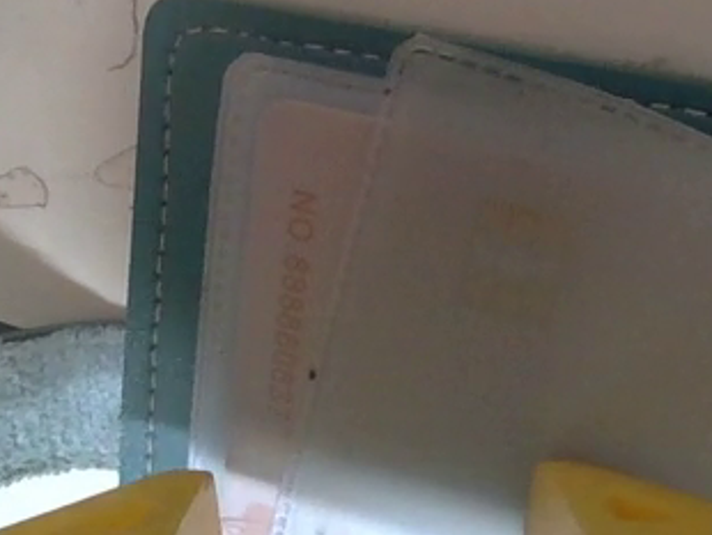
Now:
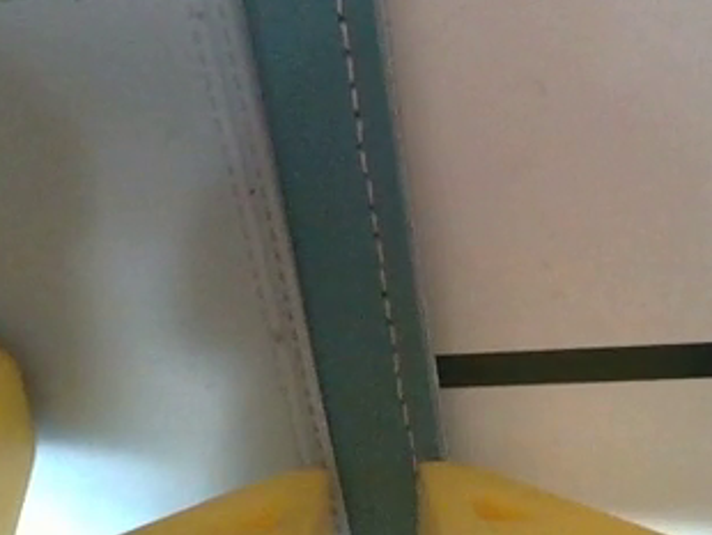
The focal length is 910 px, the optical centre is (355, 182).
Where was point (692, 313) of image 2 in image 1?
out of view
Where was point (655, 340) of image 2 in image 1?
out of view
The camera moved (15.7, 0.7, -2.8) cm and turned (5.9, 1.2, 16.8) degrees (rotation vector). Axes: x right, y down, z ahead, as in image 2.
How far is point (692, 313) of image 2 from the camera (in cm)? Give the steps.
Match in image 1: out of view, so can't triangulate
Estimated depth ≈ 9.0 cm
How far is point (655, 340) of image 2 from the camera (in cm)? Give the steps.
Match in image 1: out of view, so can't triangulate
Estimated depth ≈ 9.2 cm
